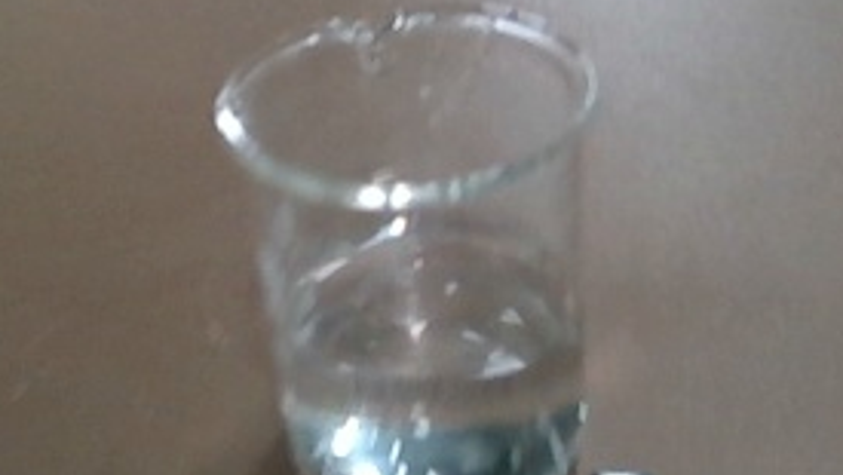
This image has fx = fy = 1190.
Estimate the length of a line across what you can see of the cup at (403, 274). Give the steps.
Real size ~ 5.7 cm
Opposite edges: (259, 274), (574, 274)
Apparent size = 574 - 259 = 315 px
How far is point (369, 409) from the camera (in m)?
0.184
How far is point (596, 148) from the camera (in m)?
0.244
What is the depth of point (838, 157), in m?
0.231
